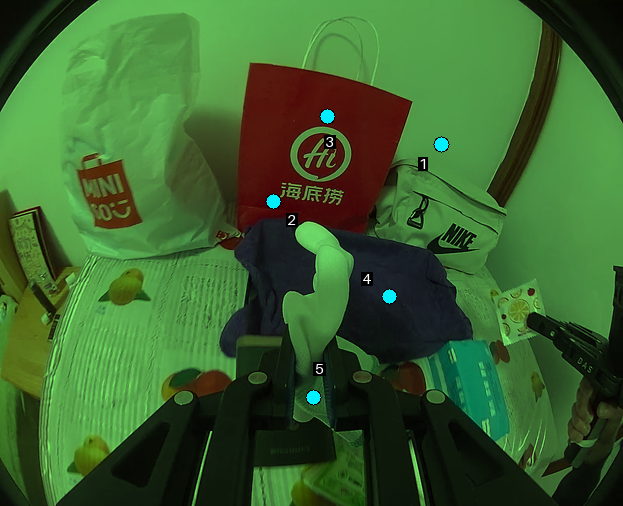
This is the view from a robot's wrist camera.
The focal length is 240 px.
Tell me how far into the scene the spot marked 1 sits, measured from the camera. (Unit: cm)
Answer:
About 44.5 cm.
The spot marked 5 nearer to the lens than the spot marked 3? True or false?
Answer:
true
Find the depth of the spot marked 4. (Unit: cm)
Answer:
About 36.3 cm from the camera.
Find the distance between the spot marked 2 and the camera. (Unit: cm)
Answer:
The camera is 35.7 cm from the spot marked 2.
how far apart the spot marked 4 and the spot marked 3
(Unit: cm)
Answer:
It comes to 28.1 cm.
